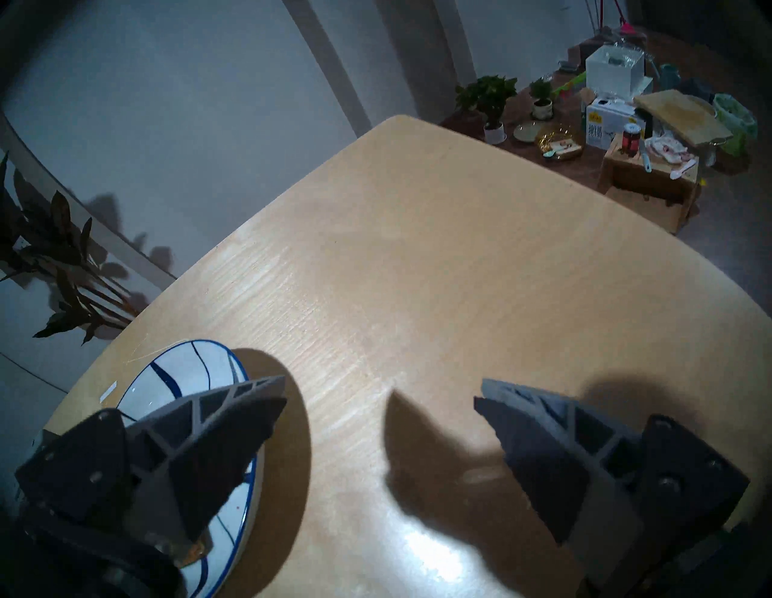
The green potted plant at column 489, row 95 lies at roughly 1.320 metres from the camera.
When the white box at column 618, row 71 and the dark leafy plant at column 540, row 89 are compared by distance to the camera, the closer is the white box.
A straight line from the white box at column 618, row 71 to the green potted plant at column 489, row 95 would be 0.605 metres long.
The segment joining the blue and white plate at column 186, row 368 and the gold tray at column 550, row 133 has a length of 1.638 metres.
